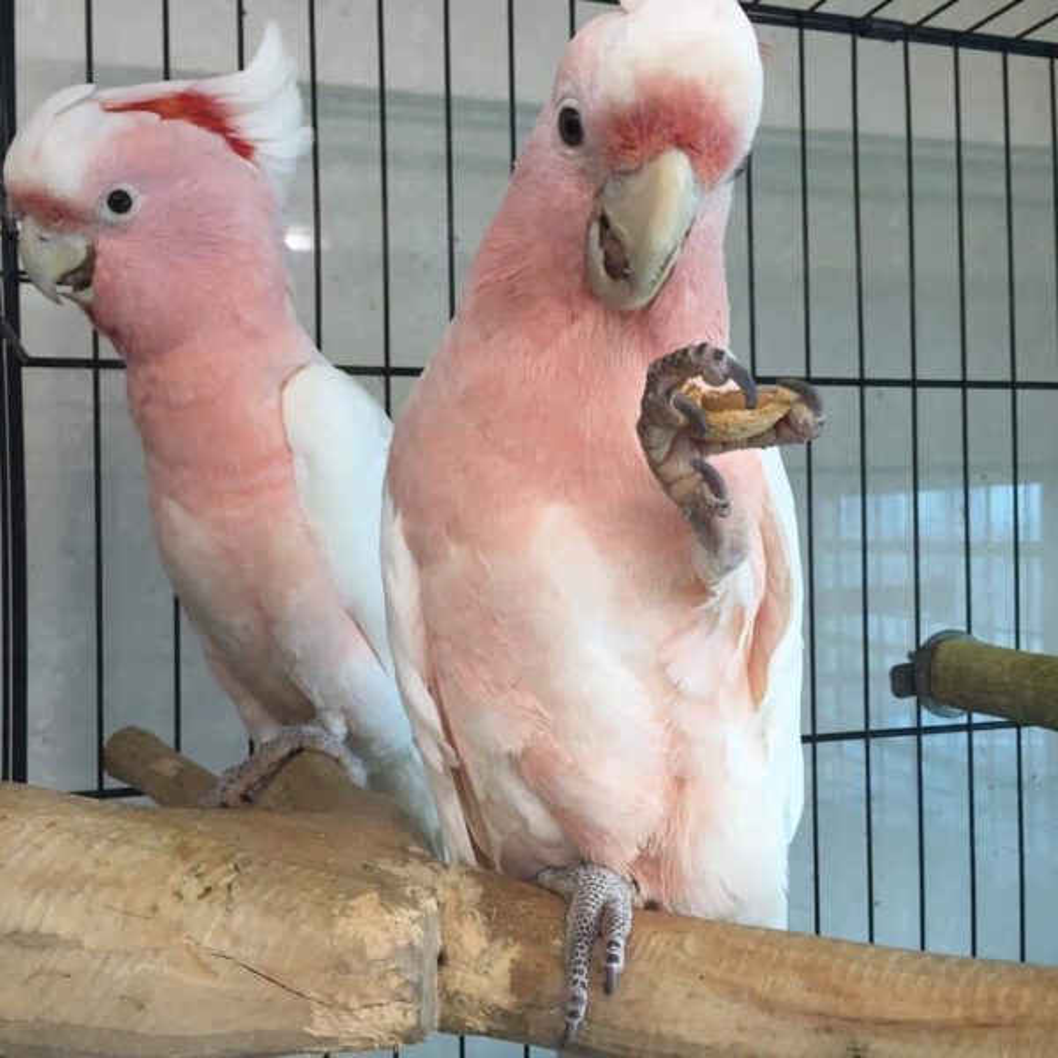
Q1. What does the nut held in claw at column 737, row 413 measure across? Give it in centimetres. Number only.
A1. 1.4

Q2. what length is the nut held in claw at column 737, row 413
Give it in centimetres. Number only.
A2. 3.2

Q3. please estimate depth for the nut held in claw at column 737, row 413
Give it in centimetres. Number only.
A3. 42.1

